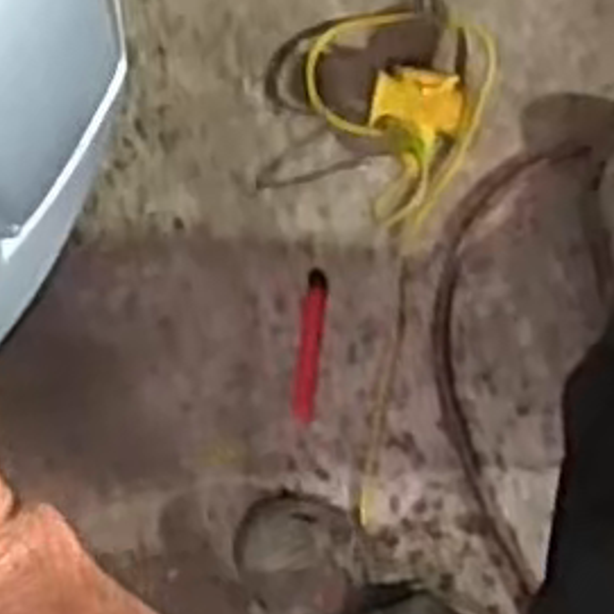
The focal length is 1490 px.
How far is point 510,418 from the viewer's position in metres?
1.32

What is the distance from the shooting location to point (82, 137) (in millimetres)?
736

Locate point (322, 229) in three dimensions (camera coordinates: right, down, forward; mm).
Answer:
(14, -68, 1301)

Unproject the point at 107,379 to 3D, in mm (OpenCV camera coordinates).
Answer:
(-180, 65, 1335)

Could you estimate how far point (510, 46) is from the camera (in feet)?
4.18

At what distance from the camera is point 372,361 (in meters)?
1.32

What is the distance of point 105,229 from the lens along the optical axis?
131.5cm

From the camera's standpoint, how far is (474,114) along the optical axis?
1.27 m

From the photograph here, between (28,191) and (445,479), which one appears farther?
(445,479)

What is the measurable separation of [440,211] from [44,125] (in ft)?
2.16

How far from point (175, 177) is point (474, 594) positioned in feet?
1.52

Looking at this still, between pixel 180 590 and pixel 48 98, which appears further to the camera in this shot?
pixel 180 590

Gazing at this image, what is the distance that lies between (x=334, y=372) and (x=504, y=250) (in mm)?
185

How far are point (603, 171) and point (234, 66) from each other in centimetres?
32.9

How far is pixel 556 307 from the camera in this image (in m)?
1.29

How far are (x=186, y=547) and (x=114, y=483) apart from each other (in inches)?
3.41

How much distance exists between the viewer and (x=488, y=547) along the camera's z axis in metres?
1.34

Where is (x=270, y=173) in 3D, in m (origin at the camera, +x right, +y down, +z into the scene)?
(-0.032, -0.117, 1.301)

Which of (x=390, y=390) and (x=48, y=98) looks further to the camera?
(x=390, y=390)

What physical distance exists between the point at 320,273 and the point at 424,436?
17.3 cm

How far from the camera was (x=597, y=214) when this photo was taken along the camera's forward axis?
4.130 feet
